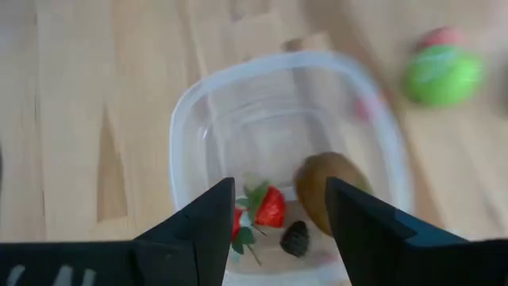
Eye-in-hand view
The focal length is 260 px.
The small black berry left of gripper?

no

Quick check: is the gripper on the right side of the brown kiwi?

no

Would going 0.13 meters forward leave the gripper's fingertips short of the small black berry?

no

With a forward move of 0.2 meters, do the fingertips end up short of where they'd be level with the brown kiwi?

no

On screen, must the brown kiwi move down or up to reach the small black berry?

down

